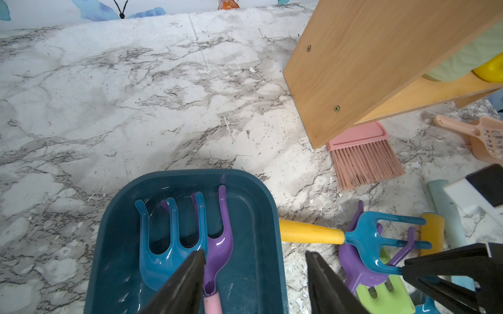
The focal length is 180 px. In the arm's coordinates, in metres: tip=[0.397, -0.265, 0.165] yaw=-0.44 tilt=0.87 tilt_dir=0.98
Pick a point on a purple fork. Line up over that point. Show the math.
Purple fork: pixel (220, 239)
Where the gripper would land: (235, 246)
Gap right in the image ≈ -0.019 m
Gap up in the image ≈ 0.009 m
Image right, in the arm's axes = (cos(yaw), sin(yaw)) = (cos(-0.44), sin(-0.44)) = (0.905, -0.426)
Image up, in the arm's axes = (-sin(yaw), cos(yaw)) = (0.426, 0.905)
Move = gap right * image right + gap up * image up = -0.019 * (0.905, -0.426) + 0.009 * (0.426, 0.905) = (-0.013, 0.016) m
Target = tip + move = (0.397, -0.265) + (-0.013, 0.016) = (0.384, -0.249) m
Distance to move = sqrt((-0.013)^2 + 0.016^2) = 0.021 m
Lined up already (within 0.02 m)? 0.021 >= 0.02, so no
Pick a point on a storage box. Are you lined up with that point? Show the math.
Storage box: pixel (255, 223)
Where the gripper would land: (235, 246)
Gap right in the image ≈ 0.025 m
Gap up in the image ≈ 0.025 m
Image right, in the arm's axes = (cos(yaw), sin(yaw)) = (cos(-0.44), sin(-0.44)) = (0.905, -0.426)
Image up, in the arm's axes = (-sin(yaw), cos(yaw)) = (0.426, 0.905)
Move = gap right * image right + gap up * image up = 0.025 * (0.905, -0.426) + 0.025 * (0.426, 0.905) = (0.033, 0.012) m
Target = tip + move = (0.397, -0.265) + (0.033, 0.012) = (0.430, -0.253) m
Distance to move = sqrt(0.033^2 + 0.012^2) = 0.035 m
Lined up (within 0.02 m)? 0.035 >= 0.02, so no
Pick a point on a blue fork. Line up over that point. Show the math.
Blue fork: pixel (162, 266)
Where the gripper would land: (235, 246)
Gap right in the image ≈ -0.077 m
Gap up in the image ≈ -0.015 m
Image right, in the arm's axes = (cos(yaw), sin(yaw)) = (cos(-0.44), sin(-0.44)) = (0.905, -0.426)
Image up, in the arm's axes = (-sin(yaw), cos(yaw)) = (0.426, 0.905)
Move = gap right * image right + gap up * image up = -0.077 * (0.905, -0.426) + (-0.015) * (0.426, 0.905) = (-0.076, 0.019) m
Target = tip + move = (0.397, -0.265) + (-0.076, 0.019) = (0.321, -0.246) m
Distance to move = sqrt((-0.076)^2 + 0.019^2) = 0.078 m
Lined up already (within 0.02 m)? 0.078 >= 0.02, so no
